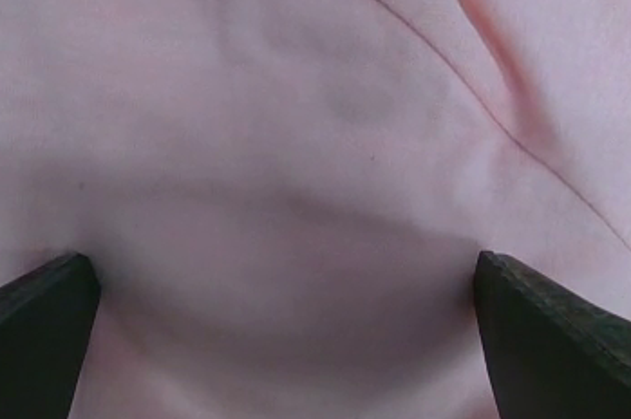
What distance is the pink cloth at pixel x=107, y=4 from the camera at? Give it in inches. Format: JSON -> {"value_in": 5.3}
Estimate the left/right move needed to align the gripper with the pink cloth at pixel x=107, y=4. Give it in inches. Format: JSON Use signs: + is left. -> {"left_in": 1.3}
